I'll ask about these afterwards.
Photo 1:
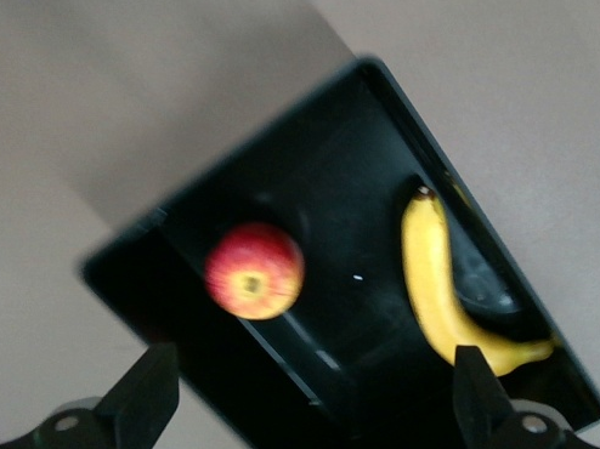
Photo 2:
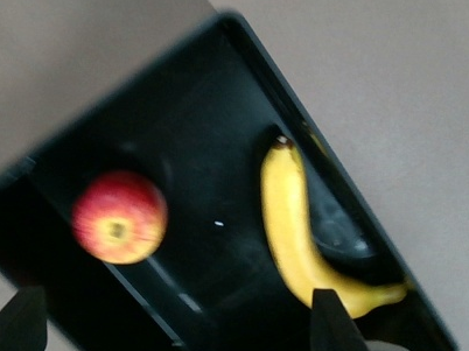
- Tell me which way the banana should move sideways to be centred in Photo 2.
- left
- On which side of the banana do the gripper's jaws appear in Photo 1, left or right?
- left
